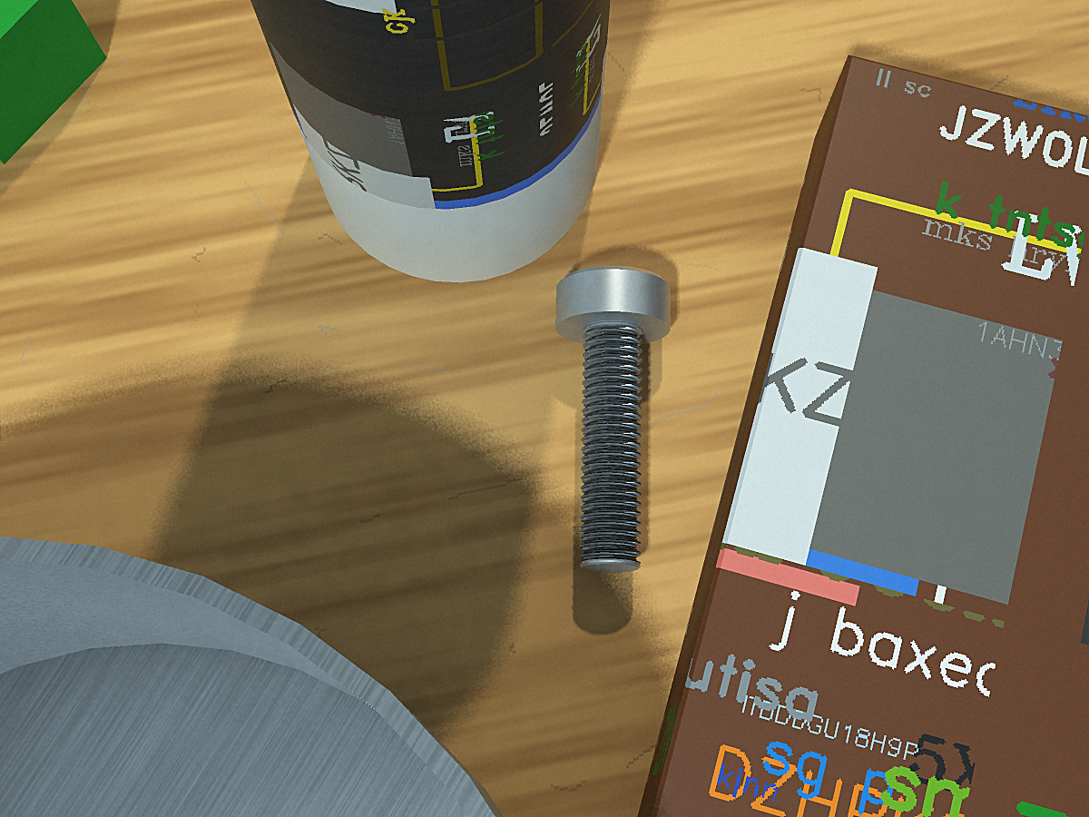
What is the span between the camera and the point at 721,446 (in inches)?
11.64

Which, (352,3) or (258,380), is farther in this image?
(258,380)

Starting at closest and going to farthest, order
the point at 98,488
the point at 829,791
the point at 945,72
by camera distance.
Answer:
the point at 829,791
the point at 98,488
the point at 945,72

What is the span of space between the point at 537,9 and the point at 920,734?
13.3 centimetres

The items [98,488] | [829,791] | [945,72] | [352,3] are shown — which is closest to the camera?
[352,3]

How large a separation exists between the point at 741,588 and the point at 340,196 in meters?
0.108

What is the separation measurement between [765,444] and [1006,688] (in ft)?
0.189

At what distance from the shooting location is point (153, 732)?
278mm

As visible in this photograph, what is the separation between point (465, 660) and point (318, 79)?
117mm

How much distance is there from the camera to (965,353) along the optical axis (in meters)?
0.261

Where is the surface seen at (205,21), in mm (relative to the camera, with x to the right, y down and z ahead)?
(-75, -85, 320)

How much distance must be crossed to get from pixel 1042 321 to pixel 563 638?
108mm

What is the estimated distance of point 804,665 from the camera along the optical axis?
9.73 inches

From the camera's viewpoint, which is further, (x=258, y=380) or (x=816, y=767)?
(x=258, y=380)

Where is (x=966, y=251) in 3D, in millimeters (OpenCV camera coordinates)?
(77, -29, 266)

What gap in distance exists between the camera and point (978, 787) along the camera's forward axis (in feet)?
0.794

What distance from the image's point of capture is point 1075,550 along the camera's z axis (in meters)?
0.252

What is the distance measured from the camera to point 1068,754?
0.243 meters

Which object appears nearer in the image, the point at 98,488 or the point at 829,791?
the point at 829,791

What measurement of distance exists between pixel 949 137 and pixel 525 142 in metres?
0.082

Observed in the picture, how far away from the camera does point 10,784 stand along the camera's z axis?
0.904 feet

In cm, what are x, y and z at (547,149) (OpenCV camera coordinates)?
(0.1, -4.6, 25.8)

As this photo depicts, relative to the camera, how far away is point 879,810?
0.241m
